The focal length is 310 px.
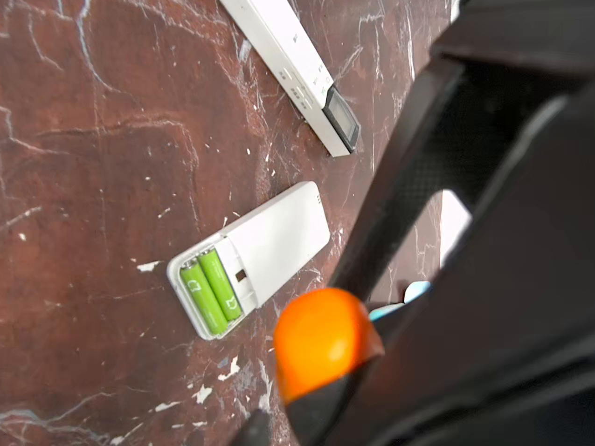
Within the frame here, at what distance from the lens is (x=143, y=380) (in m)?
0.18

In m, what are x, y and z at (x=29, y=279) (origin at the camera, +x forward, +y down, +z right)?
(0.146, 0.022, -0.108)

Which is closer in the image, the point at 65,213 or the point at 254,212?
the point at 65,213

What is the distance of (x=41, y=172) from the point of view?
150mm

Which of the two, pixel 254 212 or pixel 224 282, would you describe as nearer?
pixel 224 282

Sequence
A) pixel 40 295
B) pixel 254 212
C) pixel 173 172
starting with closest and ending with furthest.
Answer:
1. pixel 40 295
2. pixel 173 172
3. pixel 254 212

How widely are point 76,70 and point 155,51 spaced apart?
40 millimetres

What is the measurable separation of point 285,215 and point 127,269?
10.3 cm

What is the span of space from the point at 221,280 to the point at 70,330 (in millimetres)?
71

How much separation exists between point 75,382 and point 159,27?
17.1cm

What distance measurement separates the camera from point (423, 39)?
0.50 m

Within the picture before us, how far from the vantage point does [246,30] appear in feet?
0.74

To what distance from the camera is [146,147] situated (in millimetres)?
181

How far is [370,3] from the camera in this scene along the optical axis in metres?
0.36

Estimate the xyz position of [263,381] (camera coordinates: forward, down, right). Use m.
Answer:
(0.238, 0.113, -0.024)

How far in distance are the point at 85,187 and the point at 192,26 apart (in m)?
0.11

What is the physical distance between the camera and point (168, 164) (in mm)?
190

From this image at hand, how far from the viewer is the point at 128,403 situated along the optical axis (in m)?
0.17

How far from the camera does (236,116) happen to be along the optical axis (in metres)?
0.23

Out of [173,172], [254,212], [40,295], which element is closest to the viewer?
[40,295]

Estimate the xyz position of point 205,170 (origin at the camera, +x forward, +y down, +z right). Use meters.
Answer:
(0.207, -0.029, -0.055)

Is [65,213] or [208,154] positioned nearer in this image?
[65,213]

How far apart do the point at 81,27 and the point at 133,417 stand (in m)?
0.18
